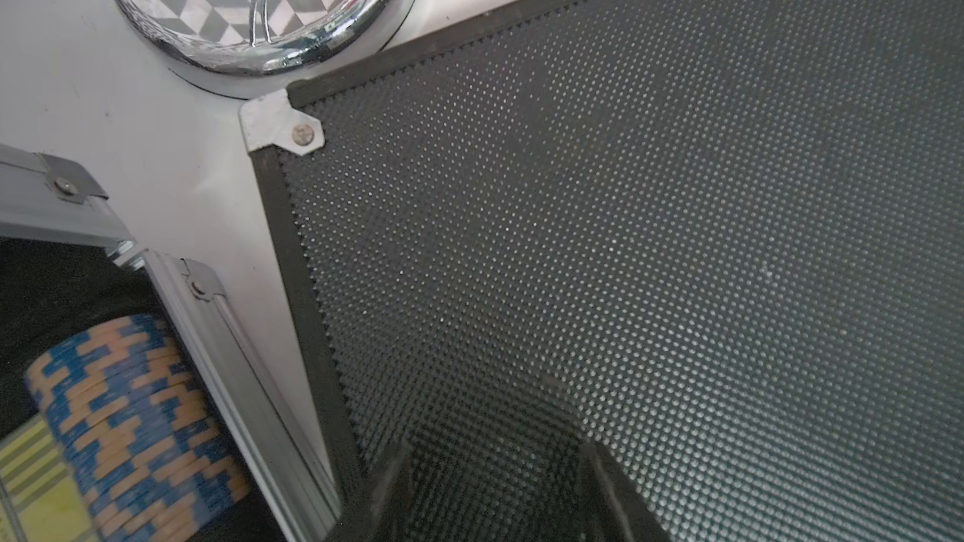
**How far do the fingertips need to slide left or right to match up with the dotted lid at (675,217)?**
Roughly 6 centimetres to the right for the dotted lid at (675,217).

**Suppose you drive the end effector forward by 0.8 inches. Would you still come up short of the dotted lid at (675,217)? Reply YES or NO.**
YES

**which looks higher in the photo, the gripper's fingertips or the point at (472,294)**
In the photo, the point at (472,294) appears higher than the gripper's fingertips.

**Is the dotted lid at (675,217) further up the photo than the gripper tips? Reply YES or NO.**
YES.

